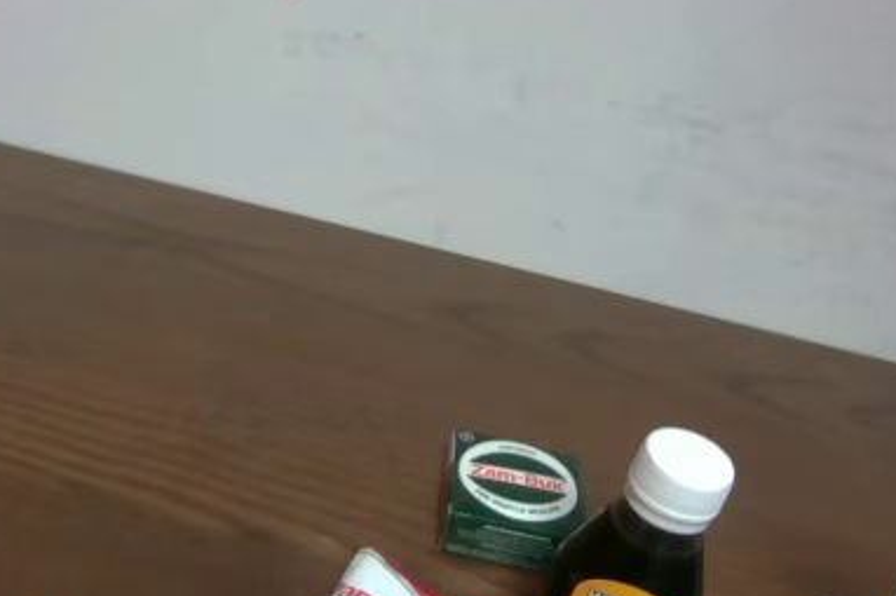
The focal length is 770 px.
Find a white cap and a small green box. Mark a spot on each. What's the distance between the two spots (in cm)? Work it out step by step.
White cap: pixel (679, 489), depth ≈ 23.0 cm
Small green box: pixel (510, 505), depth ≈ 33.5 cm
Difference in the image plane ≈ 4.6 cm
Depth difference = 33.5 − 23.0 = 10.5 cm
Distance = √(difference in the image plane² + depth difference²) = √(4.6² + 10.5²) = 11.5 cm
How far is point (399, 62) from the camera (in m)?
0.553
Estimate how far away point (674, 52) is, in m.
0.522
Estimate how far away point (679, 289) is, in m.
0.607
